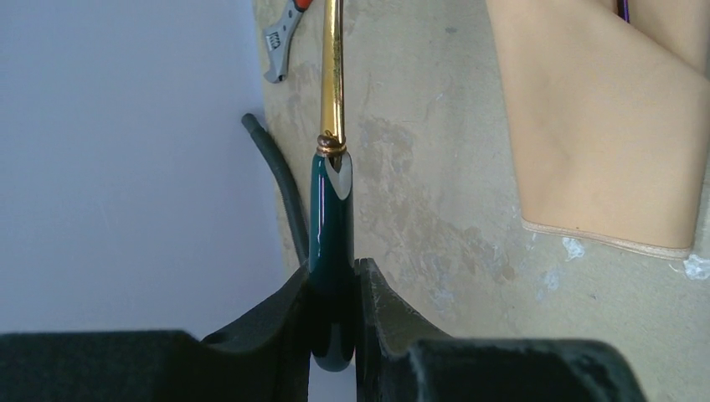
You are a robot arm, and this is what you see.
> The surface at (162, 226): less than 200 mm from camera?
no
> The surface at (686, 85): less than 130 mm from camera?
no
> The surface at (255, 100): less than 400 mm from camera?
no
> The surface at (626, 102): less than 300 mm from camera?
yes
